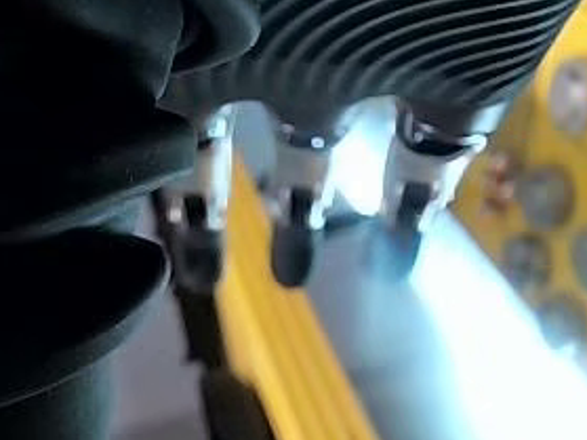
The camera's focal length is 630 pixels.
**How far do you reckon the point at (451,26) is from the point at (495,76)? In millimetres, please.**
19 millimetres.

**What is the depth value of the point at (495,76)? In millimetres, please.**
117 millimetres.

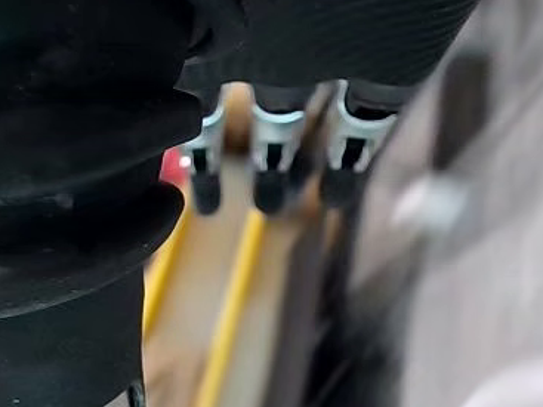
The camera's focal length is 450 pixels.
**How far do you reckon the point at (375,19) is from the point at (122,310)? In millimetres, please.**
65 millimetres.

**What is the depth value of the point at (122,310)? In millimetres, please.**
78 millimetres.

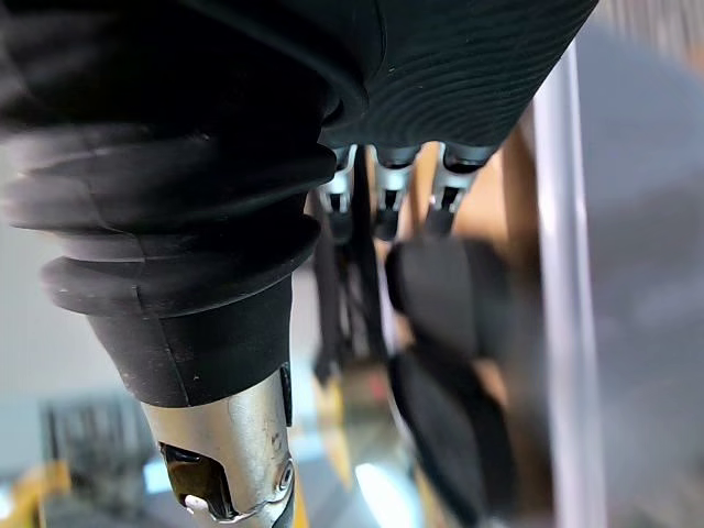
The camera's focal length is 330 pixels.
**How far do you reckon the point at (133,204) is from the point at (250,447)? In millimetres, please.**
57 millimetres.

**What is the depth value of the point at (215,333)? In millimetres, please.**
62 millimetres.

